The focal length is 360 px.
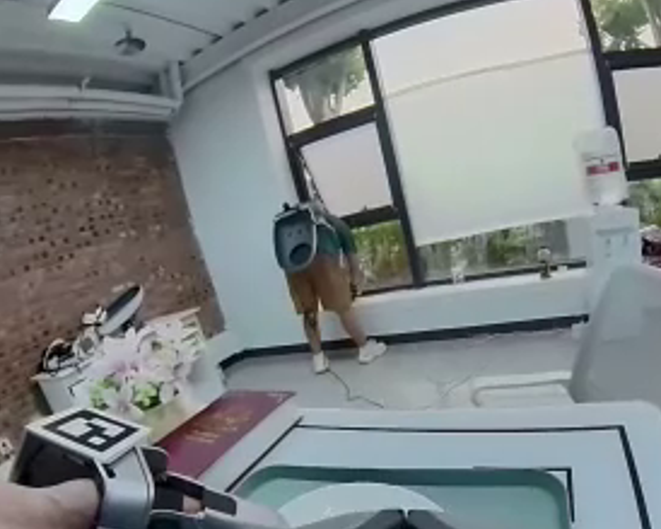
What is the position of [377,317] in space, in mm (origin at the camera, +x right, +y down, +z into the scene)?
(384, 437, 2999)

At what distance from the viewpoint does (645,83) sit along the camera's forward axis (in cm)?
200.8

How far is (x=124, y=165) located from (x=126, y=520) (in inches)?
149.00

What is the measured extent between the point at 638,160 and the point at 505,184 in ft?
3.460

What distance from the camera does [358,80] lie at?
3106 mm

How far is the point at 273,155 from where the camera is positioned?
3.317m

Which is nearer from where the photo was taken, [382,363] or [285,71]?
[382,363]

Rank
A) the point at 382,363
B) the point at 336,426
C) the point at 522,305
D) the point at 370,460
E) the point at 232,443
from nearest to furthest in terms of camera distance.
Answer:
the point at 370,460
the point at 232,443
the point at 336,426
the point at 522,305
the point at 382,363

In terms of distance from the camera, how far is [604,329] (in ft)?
2.179

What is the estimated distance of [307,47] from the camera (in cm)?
311.8

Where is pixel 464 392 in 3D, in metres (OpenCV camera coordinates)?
(0.769, 0.737, 1.919)

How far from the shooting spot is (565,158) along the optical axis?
239.9 cm

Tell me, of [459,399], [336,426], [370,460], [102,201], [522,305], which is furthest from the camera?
[102,201]

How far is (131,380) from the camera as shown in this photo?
19.42 inches

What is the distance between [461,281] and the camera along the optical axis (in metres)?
2.833

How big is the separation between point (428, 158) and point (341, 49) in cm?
124.1

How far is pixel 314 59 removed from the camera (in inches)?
126.80

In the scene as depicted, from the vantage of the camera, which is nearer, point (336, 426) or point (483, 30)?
point (336, 426)

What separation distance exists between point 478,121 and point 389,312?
168.9 cm

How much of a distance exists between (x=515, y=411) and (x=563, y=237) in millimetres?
2697

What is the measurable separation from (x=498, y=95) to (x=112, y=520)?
313.8 centimetres

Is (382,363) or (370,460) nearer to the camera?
(370,460)

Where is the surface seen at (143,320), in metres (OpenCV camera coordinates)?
(-1.690, 0.444, 3.194)
